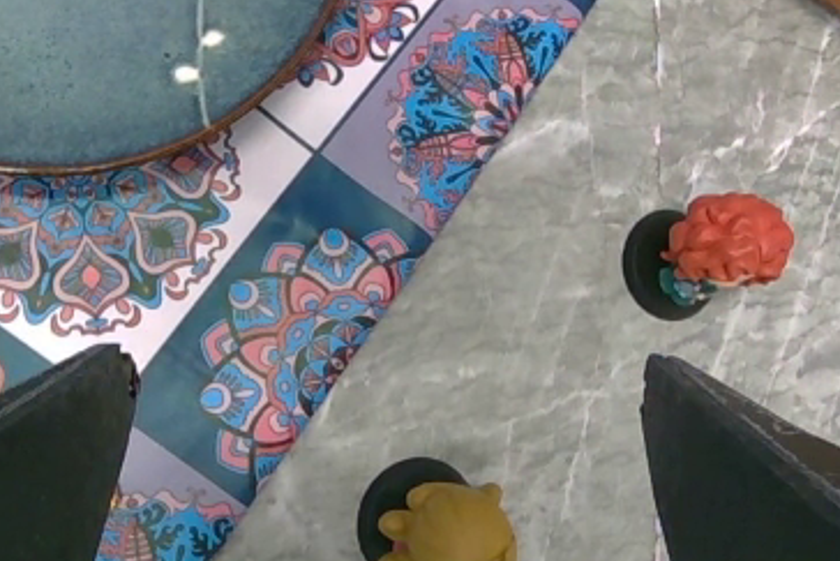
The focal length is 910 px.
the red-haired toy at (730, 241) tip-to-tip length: 6.8 centimetres.
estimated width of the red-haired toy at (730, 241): 3.3 centimetres.
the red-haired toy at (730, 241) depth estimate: 33.2 centimetres.
